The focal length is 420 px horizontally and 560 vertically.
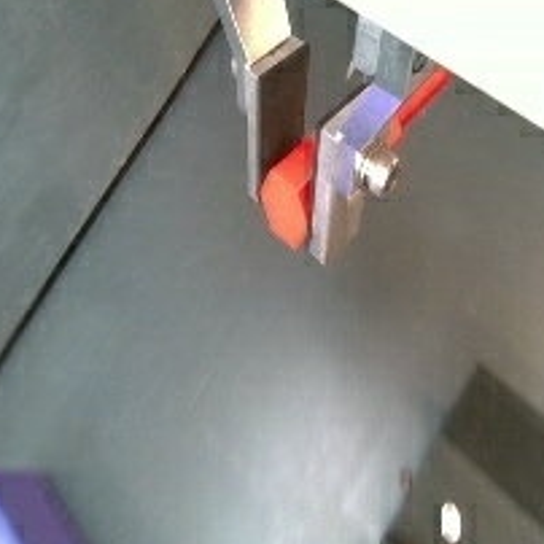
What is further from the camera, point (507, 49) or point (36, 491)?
point (36, 491)

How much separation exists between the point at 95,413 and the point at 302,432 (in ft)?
0.485

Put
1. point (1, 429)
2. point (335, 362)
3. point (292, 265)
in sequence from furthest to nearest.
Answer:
point (1, 429) > point (292, 265) > point (335, 362)

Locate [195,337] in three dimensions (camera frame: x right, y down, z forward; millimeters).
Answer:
(-53, 34, 291)

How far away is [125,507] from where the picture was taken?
270 mm

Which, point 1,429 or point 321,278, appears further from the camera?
point 1,429

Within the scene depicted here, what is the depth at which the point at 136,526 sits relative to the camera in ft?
0.870

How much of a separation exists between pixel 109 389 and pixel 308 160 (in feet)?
0.713

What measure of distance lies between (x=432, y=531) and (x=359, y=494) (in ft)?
0.134

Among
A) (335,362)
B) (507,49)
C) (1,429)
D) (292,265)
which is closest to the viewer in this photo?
(507,49)

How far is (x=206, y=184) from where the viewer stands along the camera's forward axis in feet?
1.062

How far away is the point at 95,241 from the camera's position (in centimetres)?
33.4

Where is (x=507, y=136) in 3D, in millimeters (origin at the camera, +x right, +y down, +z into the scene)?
(154, -67, 275)

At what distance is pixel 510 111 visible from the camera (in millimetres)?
280

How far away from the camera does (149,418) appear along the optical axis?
28.3cm

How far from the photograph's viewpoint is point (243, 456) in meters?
0.261

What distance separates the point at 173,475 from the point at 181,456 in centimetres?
1.0

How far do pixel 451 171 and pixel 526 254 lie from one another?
6.1 centimetres

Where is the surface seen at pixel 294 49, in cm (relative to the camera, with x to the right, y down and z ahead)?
(0.7, -5.3, 13.6)

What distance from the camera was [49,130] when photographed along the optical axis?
12.40 inches

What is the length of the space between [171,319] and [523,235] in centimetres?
23.4

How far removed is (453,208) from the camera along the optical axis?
271 millimetres

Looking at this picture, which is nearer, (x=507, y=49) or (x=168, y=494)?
(x=507, y=49)
